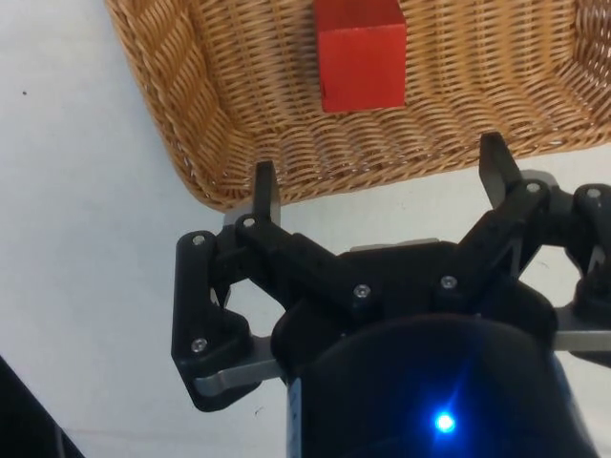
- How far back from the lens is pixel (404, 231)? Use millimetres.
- Close to 493 millimetres.
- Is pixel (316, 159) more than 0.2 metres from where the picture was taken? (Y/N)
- Y.
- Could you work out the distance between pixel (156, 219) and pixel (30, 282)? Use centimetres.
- That's roughly 13.8 centimetres.
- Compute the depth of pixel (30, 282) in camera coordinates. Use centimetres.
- Roughly 51.6 centimetres from the viewpoint.
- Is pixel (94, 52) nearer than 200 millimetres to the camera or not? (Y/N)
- N.
